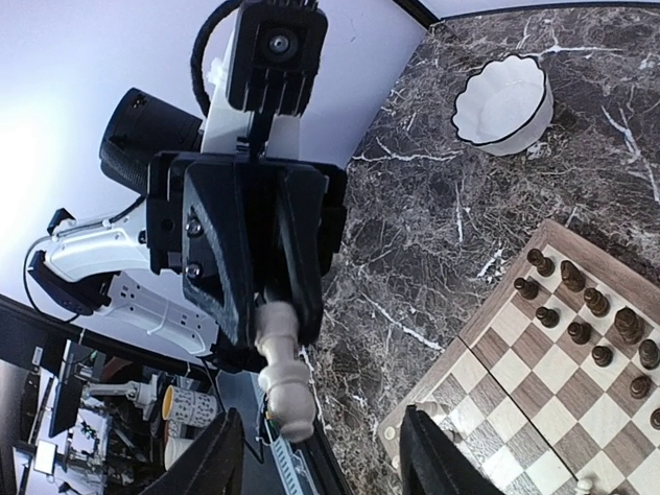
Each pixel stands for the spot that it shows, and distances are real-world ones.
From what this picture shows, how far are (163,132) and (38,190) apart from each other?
590 millimetres

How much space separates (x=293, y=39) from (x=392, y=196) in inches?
17.30

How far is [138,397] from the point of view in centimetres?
122.0

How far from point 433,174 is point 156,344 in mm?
717

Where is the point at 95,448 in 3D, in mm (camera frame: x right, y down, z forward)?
(-2265, 1962, 2580)

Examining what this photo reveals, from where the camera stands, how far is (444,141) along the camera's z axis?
49.2cm

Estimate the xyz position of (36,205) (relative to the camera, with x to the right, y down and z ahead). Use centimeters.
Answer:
(-59.6, -8.6, 55.4)

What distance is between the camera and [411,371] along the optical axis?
38.9 centimetres

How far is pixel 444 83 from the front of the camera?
540 mm

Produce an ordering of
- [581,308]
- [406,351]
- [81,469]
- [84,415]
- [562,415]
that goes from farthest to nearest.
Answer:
[84,415] → [81,469] → [406,351] → [581,308] → [562,415]

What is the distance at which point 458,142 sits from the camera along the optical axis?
1.528 feet

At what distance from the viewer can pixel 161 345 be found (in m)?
0.778

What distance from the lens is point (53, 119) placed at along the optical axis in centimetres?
50.8

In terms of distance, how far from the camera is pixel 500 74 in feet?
1.296

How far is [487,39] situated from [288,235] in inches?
21.95

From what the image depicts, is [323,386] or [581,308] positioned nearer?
[581,308]

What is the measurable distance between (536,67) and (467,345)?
0.320m

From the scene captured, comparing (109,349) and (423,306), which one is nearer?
(423,306)

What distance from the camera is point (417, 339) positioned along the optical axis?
403 millimetres

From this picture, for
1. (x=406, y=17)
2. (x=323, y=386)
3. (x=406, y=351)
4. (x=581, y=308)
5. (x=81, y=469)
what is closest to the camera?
(x=581, y=308)

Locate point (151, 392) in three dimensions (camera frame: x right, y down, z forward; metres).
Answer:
(-0.724, 0.592, 1.257)

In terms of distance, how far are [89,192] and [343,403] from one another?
60.2 centimetres

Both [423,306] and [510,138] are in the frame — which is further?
[423,306]
